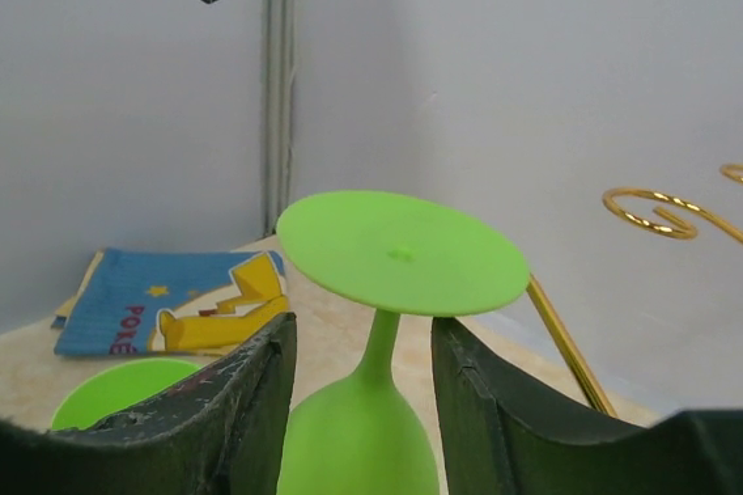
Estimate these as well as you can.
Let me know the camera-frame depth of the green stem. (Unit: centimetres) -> 16.8
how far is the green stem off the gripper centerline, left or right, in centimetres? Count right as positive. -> 0.3
